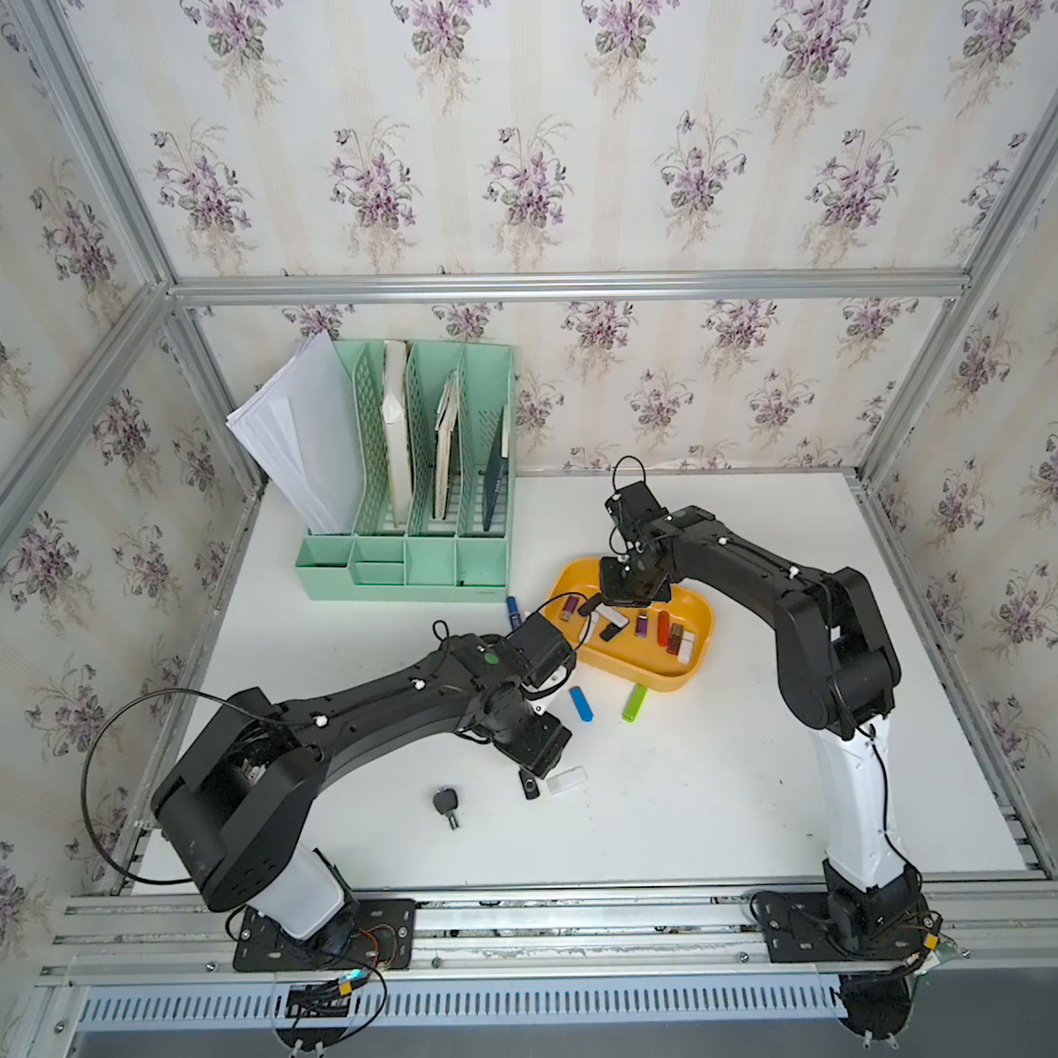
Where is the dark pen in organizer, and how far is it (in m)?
(487, 516), 1.122 m
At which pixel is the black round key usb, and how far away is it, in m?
(444, 801), 0.815 m
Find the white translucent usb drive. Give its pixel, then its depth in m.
(569, 777), 0.867 m
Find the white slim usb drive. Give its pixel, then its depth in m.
(619, 765), 0.882 m
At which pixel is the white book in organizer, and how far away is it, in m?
(400, 502), 1.075 m
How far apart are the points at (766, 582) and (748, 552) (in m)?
0.060
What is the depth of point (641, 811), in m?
0.841
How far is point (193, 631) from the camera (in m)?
1.060
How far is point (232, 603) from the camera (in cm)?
104.7
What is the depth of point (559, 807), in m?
0.848
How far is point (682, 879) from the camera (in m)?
0.787
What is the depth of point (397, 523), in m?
1.124
